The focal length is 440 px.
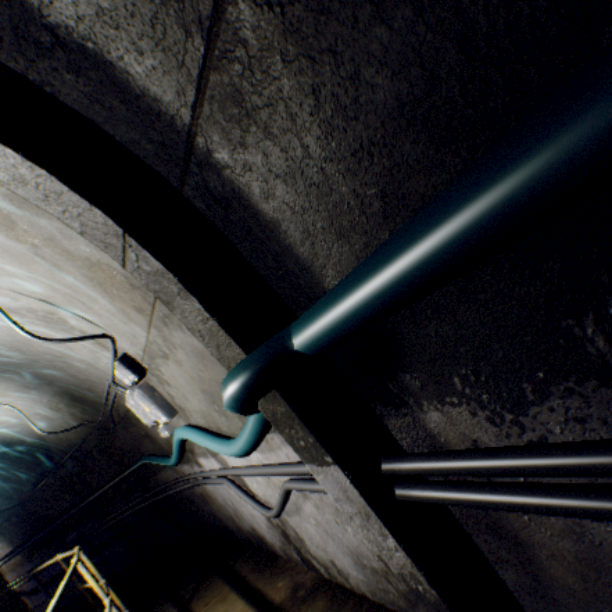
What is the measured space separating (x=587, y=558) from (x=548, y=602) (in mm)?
367

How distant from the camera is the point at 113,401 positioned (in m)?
5.35

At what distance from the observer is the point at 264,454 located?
109 inches

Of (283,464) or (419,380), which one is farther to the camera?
(283,464)

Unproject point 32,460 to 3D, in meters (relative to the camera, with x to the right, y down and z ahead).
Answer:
(-4.75, 2.73, 8.07)

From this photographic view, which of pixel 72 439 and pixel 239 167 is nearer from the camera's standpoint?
pixel 239 167

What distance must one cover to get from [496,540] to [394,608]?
1.60m

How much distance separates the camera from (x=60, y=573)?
8.79 meters

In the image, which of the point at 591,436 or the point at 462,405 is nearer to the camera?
the point at 591,436

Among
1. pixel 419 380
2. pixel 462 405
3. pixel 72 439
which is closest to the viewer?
pixel 462 405

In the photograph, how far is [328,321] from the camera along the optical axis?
1.03 m

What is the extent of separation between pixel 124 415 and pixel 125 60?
5688 millimetres

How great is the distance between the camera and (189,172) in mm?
1357

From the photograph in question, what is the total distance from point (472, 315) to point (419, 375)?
0.99 ft

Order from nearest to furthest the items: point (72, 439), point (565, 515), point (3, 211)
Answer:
1. point (565, 515)
2. point (3, 211)
3. point (72, 439)

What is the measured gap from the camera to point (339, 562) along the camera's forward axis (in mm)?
2873

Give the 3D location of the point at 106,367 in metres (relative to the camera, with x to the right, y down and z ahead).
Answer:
(-1.92, 0.61, 4.48)

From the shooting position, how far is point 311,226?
3.74 ft

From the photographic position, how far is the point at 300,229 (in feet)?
3.87

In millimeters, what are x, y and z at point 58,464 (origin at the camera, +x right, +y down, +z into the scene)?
(-4331, 2828, 8089)

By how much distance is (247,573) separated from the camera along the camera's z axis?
4.58 metres

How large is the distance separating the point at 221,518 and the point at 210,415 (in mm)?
3312

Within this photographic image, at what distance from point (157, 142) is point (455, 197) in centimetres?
100
